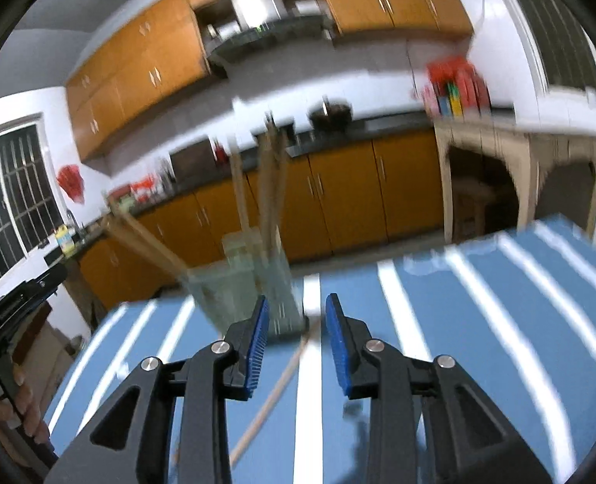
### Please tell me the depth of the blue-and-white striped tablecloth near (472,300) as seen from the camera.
About 28cm.

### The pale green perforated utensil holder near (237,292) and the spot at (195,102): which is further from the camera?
The spot at (195,102).

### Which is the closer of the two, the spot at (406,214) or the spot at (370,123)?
The spot at (406,214).

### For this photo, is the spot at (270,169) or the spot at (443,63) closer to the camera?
The spot at (270,169).

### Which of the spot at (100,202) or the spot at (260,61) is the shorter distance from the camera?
The spot at (260,61).

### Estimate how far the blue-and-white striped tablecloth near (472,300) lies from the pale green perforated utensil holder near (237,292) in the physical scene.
About 33cm.

